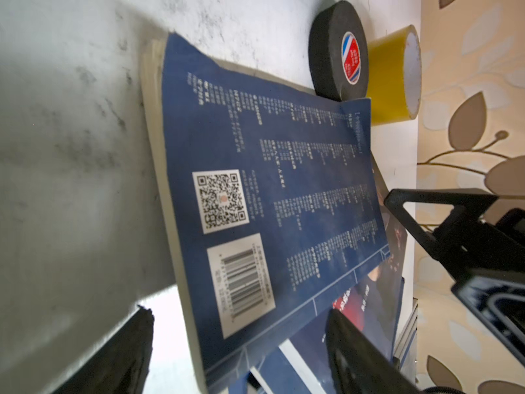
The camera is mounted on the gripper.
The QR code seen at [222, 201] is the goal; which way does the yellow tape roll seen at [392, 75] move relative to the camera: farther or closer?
closer
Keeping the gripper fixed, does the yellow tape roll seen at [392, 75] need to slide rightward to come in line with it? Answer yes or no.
no
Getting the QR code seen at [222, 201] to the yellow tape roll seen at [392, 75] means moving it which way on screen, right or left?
right
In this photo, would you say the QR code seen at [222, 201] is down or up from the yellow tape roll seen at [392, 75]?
down
